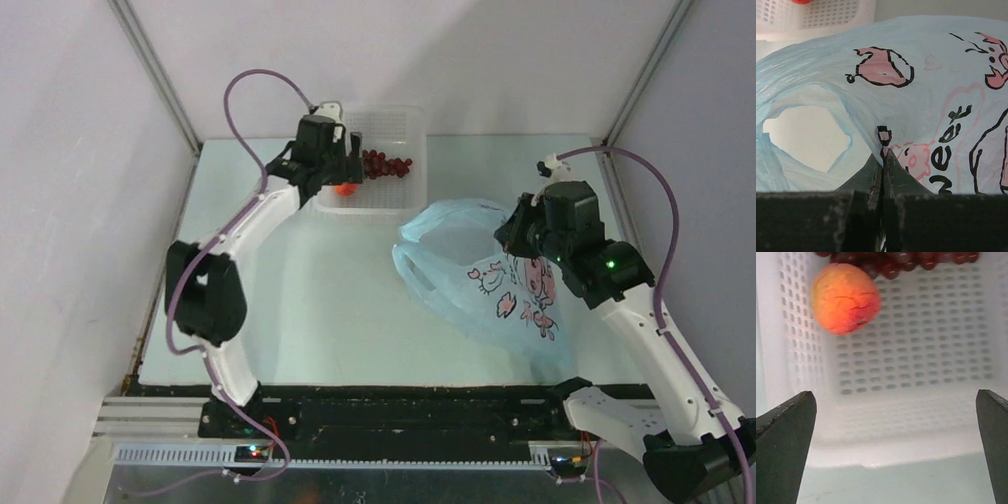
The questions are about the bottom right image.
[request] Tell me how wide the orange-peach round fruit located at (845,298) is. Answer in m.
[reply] 0.063 metres wide.
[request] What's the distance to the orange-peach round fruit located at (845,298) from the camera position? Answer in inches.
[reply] The camera is 10.4 inches from the orange-peach round fruit located at (845,298).
